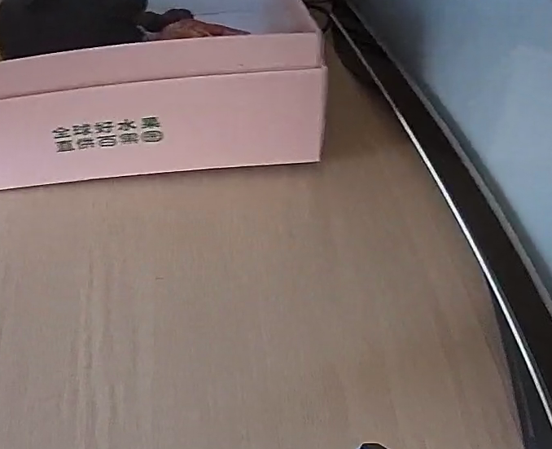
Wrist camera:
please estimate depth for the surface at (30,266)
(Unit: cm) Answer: Looks like 23.4 cm.
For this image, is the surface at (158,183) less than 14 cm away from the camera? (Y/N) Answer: N
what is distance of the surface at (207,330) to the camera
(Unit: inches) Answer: The surface at (207,330) sits about 8.5 in away.
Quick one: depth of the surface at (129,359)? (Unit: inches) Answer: Depth: 8.0 in.
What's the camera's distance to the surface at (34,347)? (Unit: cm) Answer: It's about 20.4 cm away.
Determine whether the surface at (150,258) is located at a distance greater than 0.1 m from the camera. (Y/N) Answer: Y
